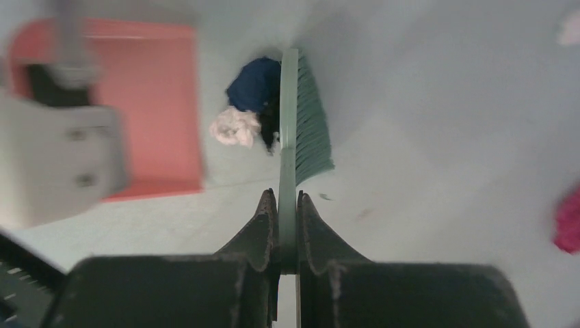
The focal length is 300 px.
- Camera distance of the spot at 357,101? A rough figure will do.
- roughly 11 in
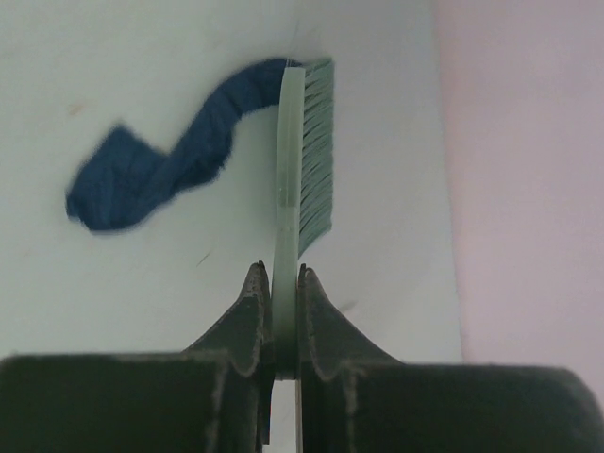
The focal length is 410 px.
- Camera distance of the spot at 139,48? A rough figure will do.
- roughly 7 in
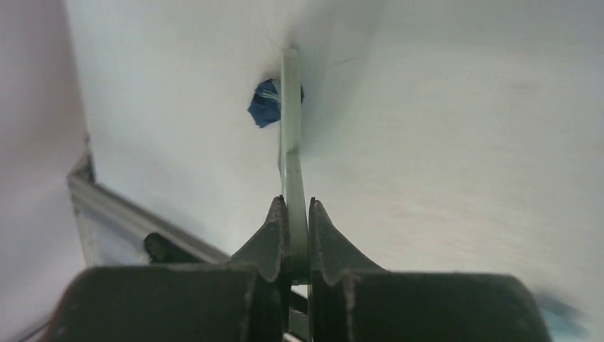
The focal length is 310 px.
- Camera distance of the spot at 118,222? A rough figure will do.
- roughly 19 in
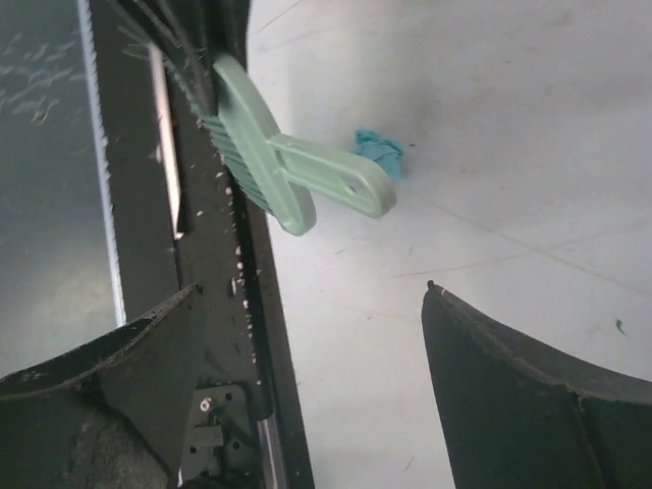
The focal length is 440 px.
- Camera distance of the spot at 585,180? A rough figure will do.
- roughly 13 in
